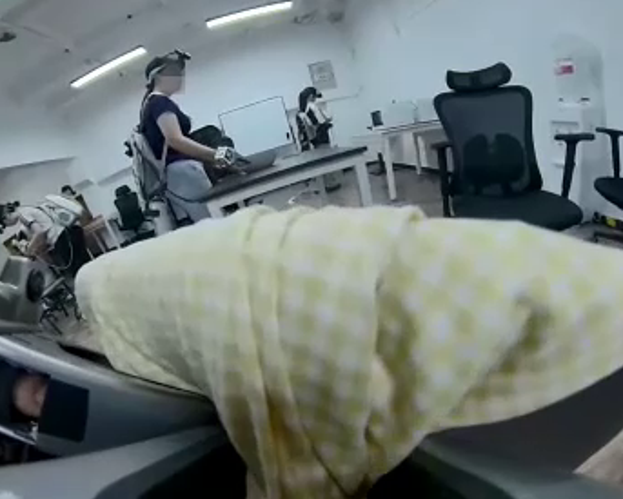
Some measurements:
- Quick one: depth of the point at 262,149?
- 4.77 m
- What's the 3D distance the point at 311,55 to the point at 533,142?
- 4.54 m
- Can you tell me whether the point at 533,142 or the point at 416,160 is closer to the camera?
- the point at 533,142
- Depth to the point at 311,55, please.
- 4.48 m
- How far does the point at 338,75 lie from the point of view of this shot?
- 4.66 m
